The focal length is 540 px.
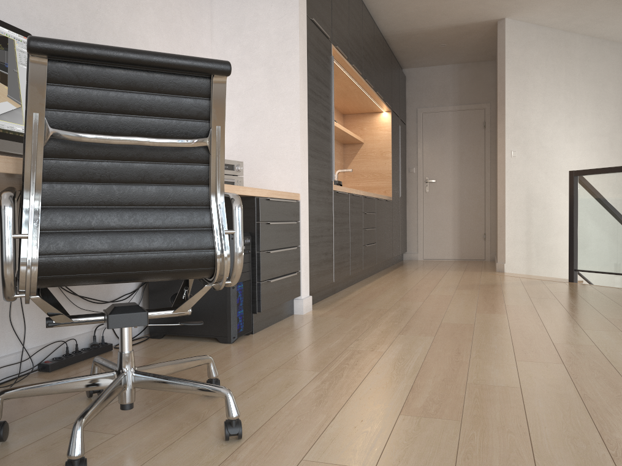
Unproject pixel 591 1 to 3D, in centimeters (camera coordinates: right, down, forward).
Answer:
(275, -227, 533)

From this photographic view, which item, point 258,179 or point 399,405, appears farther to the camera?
point 258,179

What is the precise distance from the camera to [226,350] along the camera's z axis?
2453 mm

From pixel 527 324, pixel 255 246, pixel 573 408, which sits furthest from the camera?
pixel 527 324

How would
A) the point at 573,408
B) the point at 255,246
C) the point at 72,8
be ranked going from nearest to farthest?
the point at 573,408
the point at 72,8
the point at 255,246

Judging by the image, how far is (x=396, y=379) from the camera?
1.98 m

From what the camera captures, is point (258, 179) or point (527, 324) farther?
point (258, 179)

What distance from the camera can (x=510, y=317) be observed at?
10.5ft

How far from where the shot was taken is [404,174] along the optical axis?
7478 millimetres

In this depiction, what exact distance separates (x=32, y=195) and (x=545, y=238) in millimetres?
5819

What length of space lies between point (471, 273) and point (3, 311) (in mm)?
4707

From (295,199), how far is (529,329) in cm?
149

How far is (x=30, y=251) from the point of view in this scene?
125 centimetres

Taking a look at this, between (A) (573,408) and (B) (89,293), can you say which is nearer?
(A) (573,408)

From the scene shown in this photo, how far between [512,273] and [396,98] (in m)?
2.64

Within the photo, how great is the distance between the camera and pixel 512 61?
580 centimetres

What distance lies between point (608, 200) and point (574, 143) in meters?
1.94

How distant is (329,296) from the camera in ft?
13.5

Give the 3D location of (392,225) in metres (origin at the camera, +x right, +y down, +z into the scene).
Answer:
(0.99, -0.10, 6.57)

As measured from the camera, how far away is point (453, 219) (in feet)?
24.6

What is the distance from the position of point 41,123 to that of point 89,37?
4.61 ft

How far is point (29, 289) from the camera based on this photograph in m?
1.27

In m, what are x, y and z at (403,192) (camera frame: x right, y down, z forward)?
(1.26, -0.55, 7.42)
